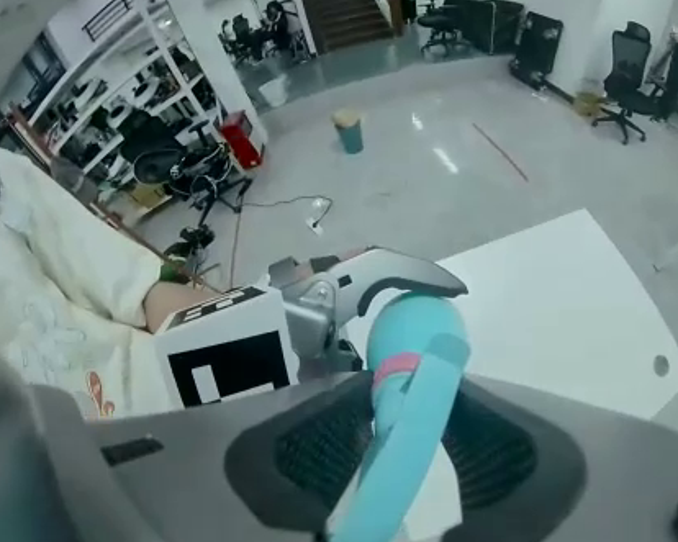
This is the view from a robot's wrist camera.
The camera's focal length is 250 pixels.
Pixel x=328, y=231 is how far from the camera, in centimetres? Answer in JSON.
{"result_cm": 184.9}
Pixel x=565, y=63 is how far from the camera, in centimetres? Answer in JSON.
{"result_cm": 144.6}
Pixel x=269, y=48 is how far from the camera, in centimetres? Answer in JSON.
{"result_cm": 377.2}
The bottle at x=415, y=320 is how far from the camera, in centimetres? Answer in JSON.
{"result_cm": 14.3}
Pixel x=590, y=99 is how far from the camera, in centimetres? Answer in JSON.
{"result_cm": 143.2}
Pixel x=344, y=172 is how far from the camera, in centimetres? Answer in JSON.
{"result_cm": 211.1}
